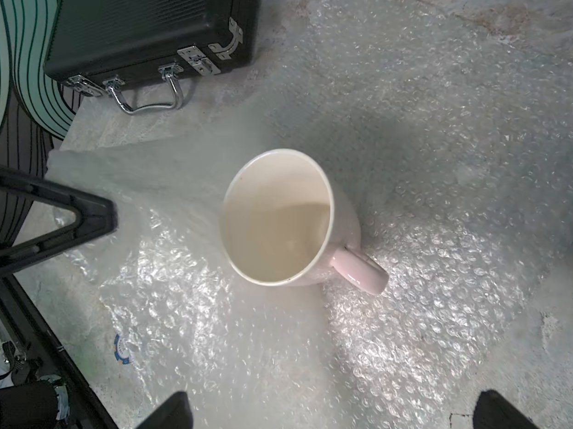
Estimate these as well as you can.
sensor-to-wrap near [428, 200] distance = 249 mm
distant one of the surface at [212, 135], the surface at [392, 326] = the surface at [212, 135]
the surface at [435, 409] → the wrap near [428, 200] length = 153 mm
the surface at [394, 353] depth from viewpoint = 237 mm
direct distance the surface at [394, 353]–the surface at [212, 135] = 294 mm
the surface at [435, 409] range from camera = 215 mm
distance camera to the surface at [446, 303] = 226 mm
